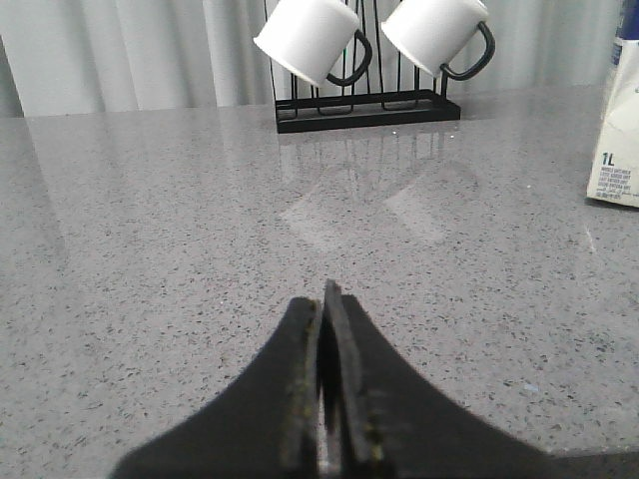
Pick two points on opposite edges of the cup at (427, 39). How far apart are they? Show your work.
Real size ~ 11.2 cm
Edges: (389, 39), (493, 39)
Size in the image = 493 - 389 = 104 px
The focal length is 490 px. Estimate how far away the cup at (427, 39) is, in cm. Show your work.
Depth = focal length * real size / size in the image = 490 * 11.2 / 104 = 52.8 cm
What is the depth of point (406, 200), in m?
0.389
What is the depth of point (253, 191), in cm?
42.6
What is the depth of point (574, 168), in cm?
43.2
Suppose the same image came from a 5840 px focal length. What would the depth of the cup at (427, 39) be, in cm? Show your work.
Depth = focal length * real size / size in the image = 5840 * 11.2 / 104 = 628.9 cm
